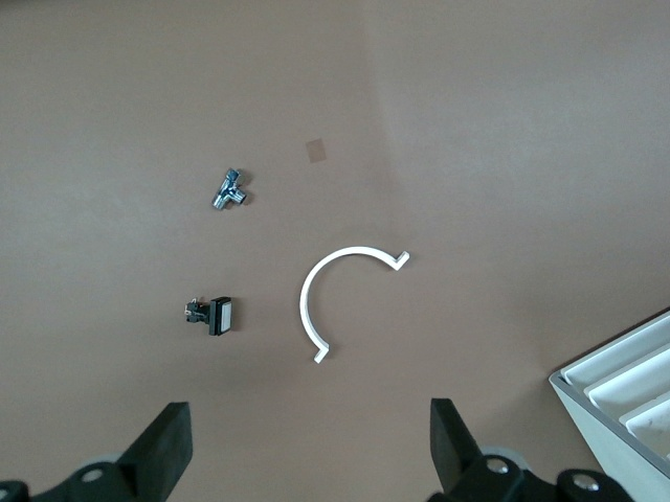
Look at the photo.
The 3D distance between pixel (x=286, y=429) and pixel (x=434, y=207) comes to 15 inches.
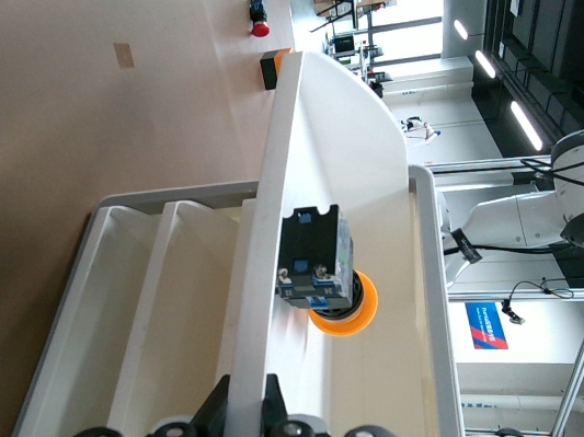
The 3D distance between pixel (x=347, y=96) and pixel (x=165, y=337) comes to 8 inches.
